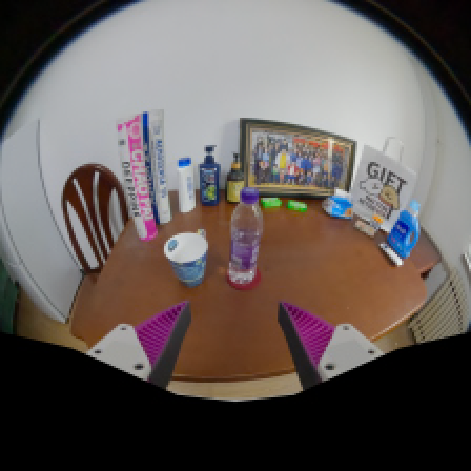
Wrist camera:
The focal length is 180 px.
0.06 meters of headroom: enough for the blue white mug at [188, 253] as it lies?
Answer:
No
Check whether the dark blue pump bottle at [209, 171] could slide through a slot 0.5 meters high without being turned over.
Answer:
Yes
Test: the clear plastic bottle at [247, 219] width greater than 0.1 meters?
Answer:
No
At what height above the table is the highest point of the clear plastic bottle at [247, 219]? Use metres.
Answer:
0.234 meters
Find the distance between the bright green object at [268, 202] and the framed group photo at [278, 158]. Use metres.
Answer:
0.209 meters
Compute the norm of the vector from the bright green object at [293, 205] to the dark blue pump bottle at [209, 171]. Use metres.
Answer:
0.367 meters
